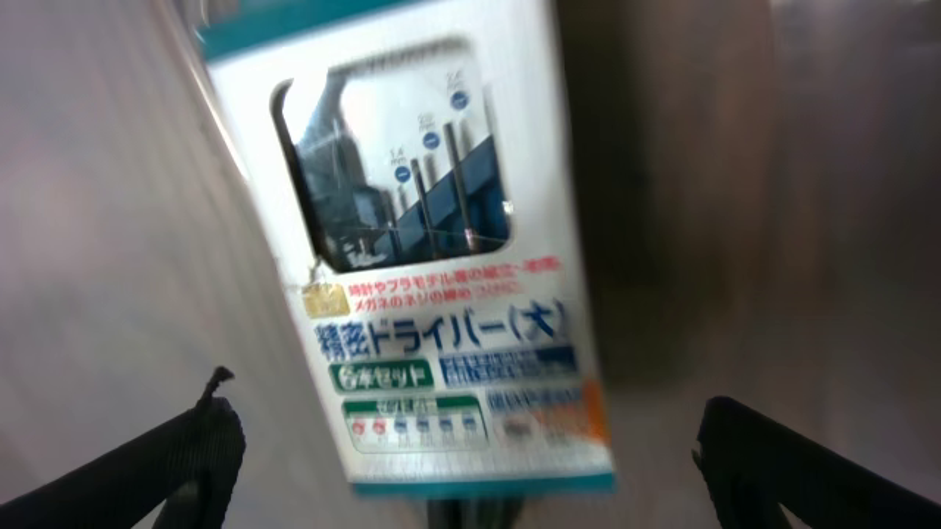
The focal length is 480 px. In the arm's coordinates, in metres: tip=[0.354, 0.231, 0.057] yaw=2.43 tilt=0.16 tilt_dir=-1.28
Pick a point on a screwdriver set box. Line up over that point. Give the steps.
Screwdriver set box: at (387, 102)
Spot straight below the gripper: (478, 374)
Error right in the image ≈ -0.020 m
Error up in the image ≈ 0.063 m
Image right, in the arm's axes = (cos(yaw), sin(yaw)) = (cos(2.43), sin(2.43)) = (-0.757, 0.653)
Image up, in the arm's axes = (-sin(yaw), cos(yaw)) = (-0.653, -0.757)
Move = error right × image right + error up × image up = -0.020 × (-0.757, 0.653) + 0.063 × (-0.653, -0.757) = (-0.026, -0.061) m
Target = tip + move = (0.354, 0.231) + (-0.026, -0.061) = (0.328, 0.170) m
Distance to move = √((-0.026)² + (-0.061)²) = 0.066 m
Lined up before moving (within 0.02 m)? 0.066 ≥ 0.02, so no
